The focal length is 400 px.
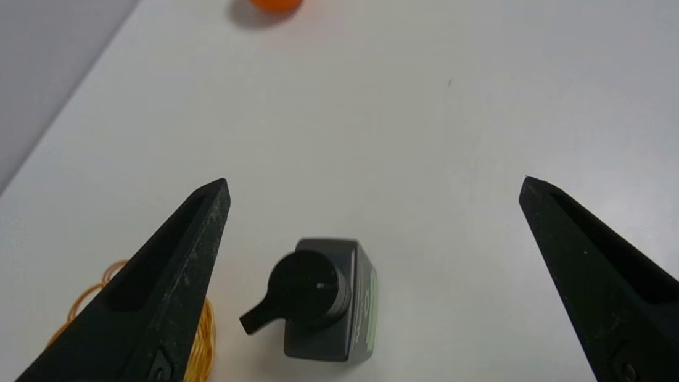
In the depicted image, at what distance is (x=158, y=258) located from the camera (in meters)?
0.089

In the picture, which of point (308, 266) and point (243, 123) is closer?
point (308, 266)

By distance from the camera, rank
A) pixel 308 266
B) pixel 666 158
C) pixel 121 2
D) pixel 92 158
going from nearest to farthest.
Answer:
pixel 308 266
pixel 666 158
pixel 92 158
pixel 121 2

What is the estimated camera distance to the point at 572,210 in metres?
0.102

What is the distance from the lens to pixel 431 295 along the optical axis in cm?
28.7

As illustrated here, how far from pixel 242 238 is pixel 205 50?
8.56 inches

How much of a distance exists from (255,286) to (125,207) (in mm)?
157

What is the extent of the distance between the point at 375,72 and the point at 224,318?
9.89 inches

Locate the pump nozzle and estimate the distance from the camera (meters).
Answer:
(257,319), 0.164 meters

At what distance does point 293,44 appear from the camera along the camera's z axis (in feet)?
1.325

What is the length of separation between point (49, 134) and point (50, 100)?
36 mm

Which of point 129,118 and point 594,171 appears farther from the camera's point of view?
point 129,118

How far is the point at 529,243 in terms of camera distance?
0.934 ft

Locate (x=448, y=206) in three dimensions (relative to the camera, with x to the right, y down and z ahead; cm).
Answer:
(8.5, 1.2, 30.9)

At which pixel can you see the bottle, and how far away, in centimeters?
(327, 306), 16.0 centimeters

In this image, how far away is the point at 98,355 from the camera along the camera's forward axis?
0.213 ft

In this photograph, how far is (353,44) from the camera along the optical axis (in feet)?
1.272

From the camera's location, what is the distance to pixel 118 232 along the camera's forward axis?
1.198ft

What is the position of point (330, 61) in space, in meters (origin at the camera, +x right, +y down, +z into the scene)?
(-0.009, -0.124, 0.386)
